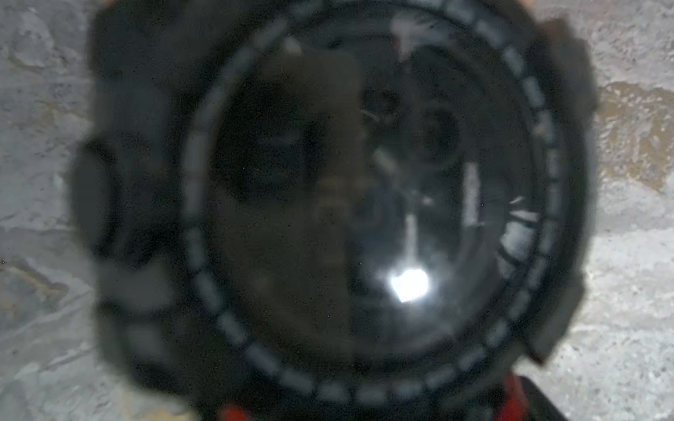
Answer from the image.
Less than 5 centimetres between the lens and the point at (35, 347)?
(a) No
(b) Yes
a
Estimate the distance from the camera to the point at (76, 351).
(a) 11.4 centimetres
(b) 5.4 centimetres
a
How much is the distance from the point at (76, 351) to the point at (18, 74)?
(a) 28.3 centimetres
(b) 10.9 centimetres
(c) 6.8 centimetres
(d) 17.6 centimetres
c
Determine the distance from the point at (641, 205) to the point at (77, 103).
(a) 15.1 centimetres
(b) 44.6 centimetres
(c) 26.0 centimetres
a
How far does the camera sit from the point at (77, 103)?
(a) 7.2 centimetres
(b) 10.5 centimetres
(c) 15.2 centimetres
b
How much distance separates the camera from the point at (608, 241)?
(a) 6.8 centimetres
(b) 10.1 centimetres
b
